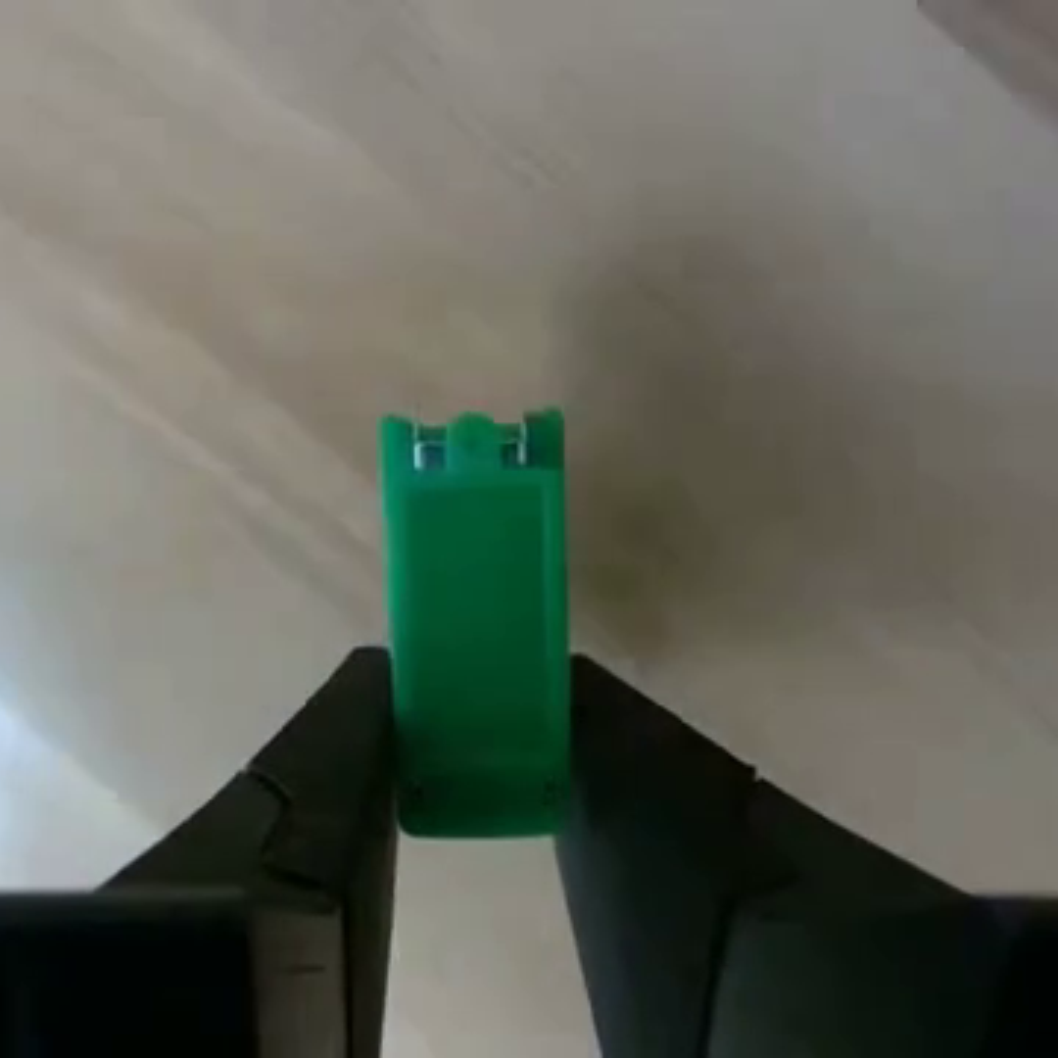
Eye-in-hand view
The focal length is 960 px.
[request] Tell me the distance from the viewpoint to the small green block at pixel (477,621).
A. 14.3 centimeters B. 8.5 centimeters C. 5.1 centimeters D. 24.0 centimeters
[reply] B
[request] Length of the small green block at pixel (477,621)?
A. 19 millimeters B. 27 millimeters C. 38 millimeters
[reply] C
